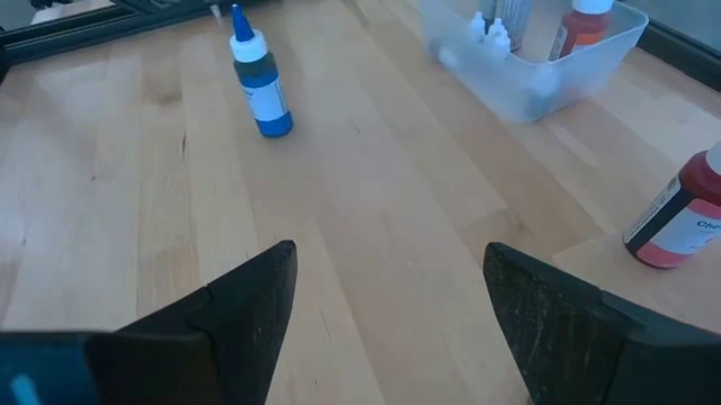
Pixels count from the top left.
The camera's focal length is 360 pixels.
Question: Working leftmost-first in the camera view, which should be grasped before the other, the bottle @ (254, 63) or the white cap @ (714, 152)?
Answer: The bottle

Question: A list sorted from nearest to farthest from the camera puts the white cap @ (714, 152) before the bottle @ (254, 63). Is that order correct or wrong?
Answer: Correct

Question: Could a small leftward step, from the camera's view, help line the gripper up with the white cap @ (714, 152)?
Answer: No

